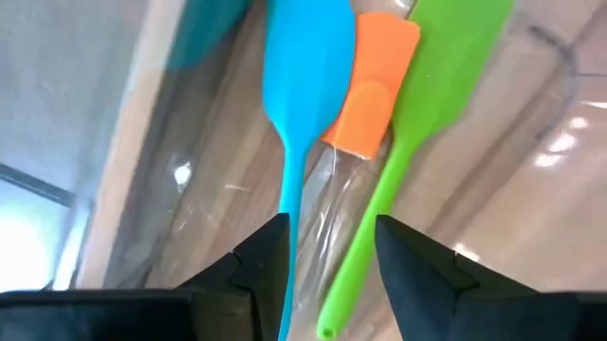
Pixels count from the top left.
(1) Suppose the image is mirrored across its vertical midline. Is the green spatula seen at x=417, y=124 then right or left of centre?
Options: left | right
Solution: left
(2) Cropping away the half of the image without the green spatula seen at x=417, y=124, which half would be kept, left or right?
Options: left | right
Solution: right
